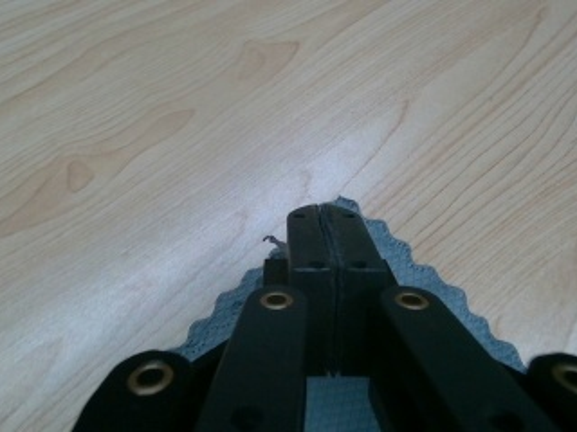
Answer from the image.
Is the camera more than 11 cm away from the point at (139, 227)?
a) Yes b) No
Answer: a
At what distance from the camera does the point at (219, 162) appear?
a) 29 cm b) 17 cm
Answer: b
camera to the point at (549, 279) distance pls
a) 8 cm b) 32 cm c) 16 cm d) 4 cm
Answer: c
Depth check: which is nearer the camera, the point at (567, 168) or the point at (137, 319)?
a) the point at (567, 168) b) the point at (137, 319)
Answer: b
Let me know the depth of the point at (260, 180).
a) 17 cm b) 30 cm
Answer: a
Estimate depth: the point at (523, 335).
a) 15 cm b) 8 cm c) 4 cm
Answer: a
